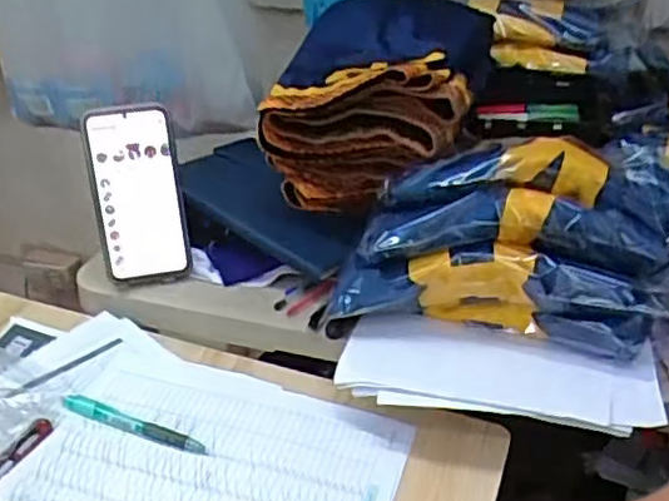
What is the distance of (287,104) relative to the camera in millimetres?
705

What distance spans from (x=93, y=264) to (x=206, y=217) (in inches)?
5.08

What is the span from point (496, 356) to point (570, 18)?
1.502 ft

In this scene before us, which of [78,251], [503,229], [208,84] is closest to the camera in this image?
[503,229]

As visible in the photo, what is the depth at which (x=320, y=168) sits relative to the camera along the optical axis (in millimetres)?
759

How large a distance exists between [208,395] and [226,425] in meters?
0.039

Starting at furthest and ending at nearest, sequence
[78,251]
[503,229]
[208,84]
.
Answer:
[78,251]
[208,84]
[503,229]

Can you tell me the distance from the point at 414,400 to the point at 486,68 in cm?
46.5

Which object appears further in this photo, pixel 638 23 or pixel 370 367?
pixel 638 23

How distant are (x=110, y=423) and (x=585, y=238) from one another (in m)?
0.414

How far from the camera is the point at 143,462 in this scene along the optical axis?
588mm

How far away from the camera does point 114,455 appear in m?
0.594

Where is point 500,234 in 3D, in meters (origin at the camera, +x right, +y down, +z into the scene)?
(0.133, -0.012, 0.613)

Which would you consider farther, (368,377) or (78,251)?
(78,251)

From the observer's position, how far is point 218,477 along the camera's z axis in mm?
573

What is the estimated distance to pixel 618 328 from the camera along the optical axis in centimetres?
60.6

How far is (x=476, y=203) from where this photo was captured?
2.062 feet

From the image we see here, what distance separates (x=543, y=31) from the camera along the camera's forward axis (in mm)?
872

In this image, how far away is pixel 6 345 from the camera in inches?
28.03

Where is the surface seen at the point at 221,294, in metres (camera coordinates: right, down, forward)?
(-0.110, 0.043, 0.738)

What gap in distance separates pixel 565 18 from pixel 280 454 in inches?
23.70

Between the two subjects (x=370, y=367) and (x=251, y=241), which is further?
(x=251, y=241)

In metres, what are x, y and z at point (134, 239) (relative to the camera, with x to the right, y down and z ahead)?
(-0.192, -0.010, 0.735)
